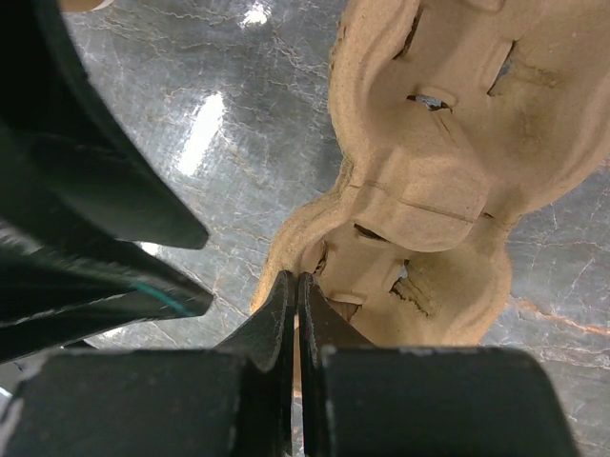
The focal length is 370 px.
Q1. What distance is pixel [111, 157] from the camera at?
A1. Somewhere near 0.127 metres.

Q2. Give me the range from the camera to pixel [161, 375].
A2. I'd estimate 0.032 metres.

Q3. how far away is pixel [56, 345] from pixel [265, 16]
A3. 0.188 metres or so.

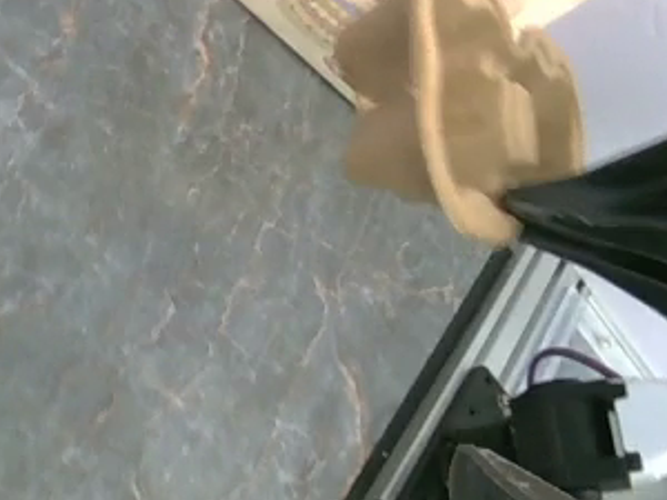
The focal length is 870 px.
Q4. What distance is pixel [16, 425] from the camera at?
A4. Somewhere near 0.461 metres.

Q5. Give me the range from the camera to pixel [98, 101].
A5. I'd estimate 0.589 metres.

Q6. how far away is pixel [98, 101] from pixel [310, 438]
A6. 0.273 metres or so.

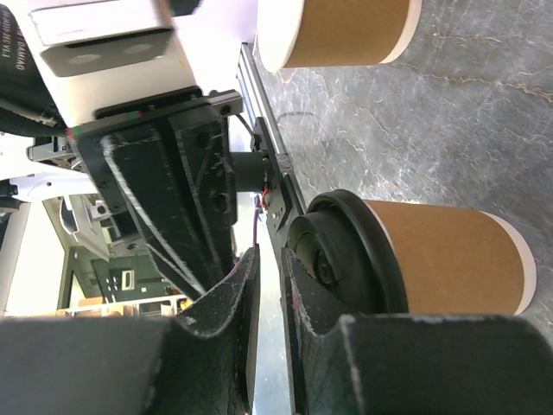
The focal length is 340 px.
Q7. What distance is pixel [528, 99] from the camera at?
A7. Somewhere near 0.161 metres.

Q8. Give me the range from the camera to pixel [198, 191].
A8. I'd estimate 0.156 metres.

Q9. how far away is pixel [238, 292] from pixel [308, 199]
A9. 0.322 metres or so.

